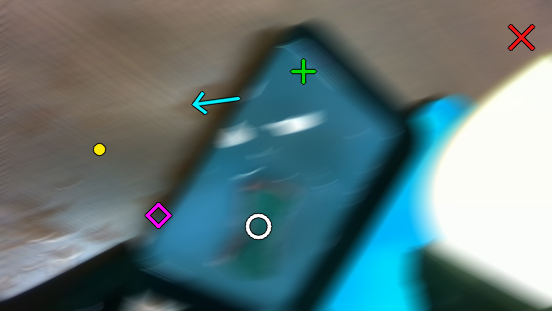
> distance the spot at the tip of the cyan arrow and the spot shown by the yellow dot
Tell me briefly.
It comes to 88 mm.
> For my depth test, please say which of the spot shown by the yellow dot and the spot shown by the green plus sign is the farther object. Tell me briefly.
The spot shown by the green plus sign, by depth.
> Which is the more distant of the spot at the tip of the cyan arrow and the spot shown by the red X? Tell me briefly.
The more distant is the spot shown by the red X.
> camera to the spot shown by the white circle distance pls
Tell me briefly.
The depth is 266 mm.
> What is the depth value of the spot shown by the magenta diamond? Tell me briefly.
259 mm.
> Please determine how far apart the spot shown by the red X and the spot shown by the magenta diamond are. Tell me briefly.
Roughly 503 mm.
